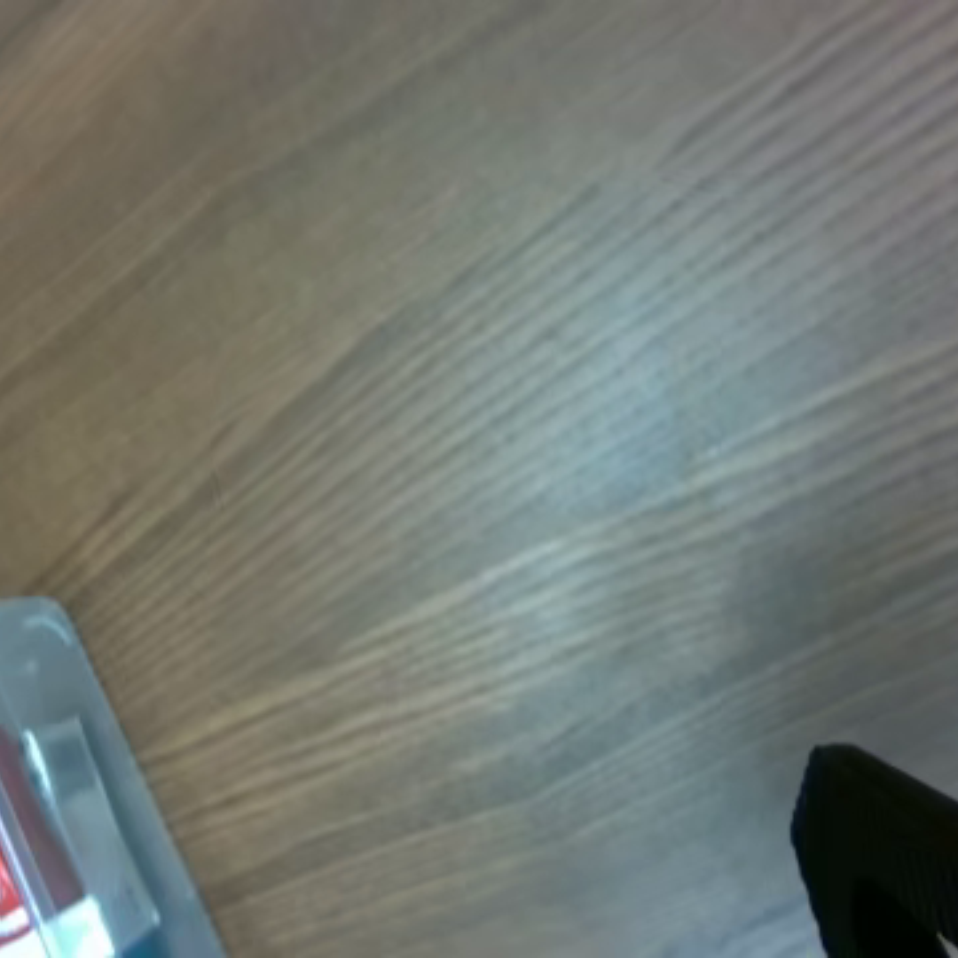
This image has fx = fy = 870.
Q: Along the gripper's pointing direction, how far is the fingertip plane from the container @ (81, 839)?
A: 8.0in
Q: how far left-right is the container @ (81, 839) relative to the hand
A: left 5.1in
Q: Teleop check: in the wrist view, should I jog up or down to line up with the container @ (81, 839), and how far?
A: down 9.1in
